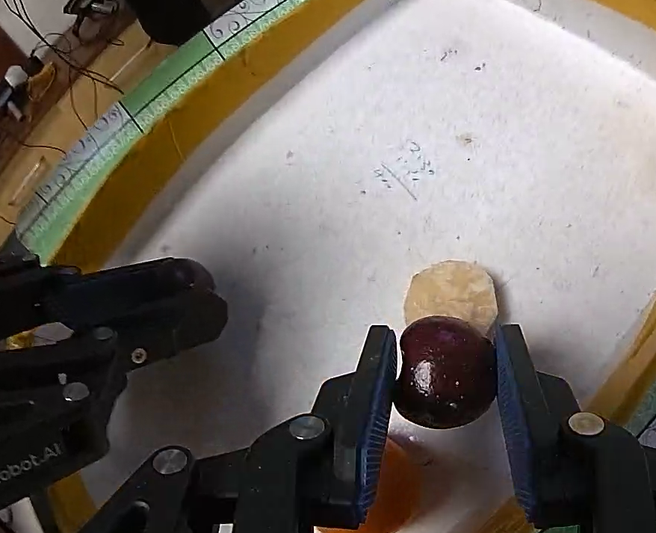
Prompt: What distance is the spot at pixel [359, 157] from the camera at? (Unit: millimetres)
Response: 184

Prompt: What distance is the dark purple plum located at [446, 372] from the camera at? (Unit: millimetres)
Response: 104

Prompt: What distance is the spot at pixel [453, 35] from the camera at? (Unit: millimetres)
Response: 189

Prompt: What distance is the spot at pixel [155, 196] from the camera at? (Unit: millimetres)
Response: 202

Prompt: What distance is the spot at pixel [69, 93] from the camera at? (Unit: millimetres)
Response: 1351

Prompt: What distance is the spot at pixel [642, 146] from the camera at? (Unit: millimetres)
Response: 140

